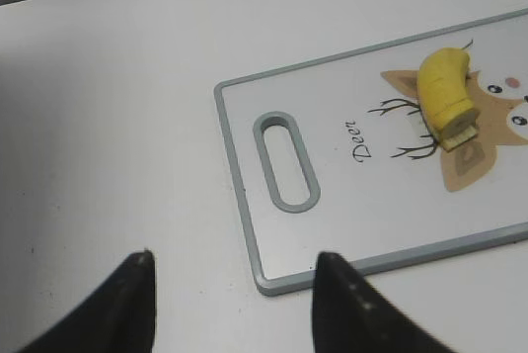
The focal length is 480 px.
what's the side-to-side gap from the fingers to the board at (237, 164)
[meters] Around 0.007 m right.
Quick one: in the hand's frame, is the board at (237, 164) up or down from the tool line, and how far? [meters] You'd move 0.075 m down.
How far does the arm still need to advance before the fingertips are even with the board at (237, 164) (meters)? 0.282 m from the fingertips.
